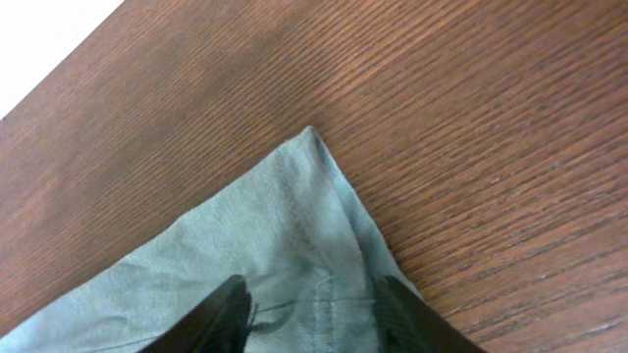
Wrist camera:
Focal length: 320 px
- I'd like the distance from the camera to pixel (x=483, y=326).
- Pixel (x=483, y=326) is at a depth of 8.8 cm.
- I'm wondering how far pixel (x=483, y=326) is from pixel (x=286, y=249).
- The segment joining pixel (x=286, y=249) and pixel (x=483, y=326) has a length of 6.6 cm.
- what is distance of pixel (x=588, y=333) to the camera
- From the viewpoint of this photo, pixel (x=588, y=333) is 7.9 cm away.
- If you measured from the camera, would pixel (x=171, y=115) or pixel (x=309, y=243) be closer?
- Comparing pixel (x=171, y=115) with pixel (x=309, y=243), the nearer to the camera is pixel (x=309, y=243).
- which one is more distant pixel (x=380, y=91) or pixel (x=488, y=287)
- Comparing pixel (x=380, y=91) with pixel (x=488, y=287), the object at greater depth is pixel (x=380, y=91).
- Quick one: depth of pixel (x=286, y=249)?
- The camera is separated from pixel (x=286, y=249) by 11.8 cm.
